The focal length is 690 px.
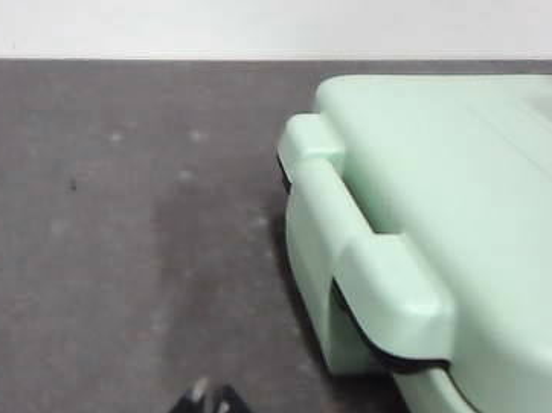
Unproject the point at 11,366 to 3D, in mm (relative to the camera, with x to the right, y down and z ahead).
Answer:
(-116, 70, 293)

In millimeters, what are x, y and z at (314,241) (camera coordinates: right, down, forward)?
(17, 15, 303)

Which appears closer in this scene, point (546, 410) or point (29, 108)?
point (546, 410)

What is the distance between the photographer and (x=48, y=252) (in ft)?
1.228

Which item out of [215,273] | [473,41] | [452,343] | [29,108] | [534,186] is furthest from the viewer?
[473,41]

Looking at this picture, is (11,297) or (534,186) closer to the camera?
(534,186)

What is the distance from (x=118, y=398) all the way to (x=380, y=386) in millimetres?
115

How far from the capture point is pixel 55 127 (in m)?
0.529

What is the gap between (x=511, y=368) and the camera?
208mm

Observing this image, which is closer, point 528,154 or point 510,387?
point 510,387

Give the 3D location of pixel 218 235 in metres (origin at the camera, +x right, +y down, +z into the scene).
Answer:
(-0.034, 0.017, 0.409)

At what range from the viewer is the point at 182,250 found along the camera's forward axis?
0.389 meters

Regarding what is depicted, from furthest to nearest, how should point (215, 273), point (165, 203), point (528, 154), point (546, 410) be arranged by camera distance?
point (165, 203) → point (215, 273) → point (528, 154) → point (546, 410)

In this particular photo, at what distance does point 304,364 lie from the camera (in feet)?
1.033

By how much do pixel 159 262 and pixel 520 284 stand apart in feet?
0.668

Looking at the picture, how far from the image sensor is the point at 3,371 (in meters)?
0.290

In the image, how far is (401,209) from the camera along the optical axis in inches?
10.95

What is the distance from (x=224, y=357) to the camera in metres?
0.314

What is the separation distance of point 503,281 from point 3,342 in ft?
0.706

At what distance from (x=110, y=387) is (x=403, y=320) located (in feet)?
0.436

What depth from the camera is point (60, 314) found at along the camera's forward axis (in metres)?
0.328

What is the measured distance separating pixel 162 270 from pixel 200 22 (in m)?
0.391

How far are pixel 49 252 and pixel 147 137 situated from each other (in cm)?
17.2
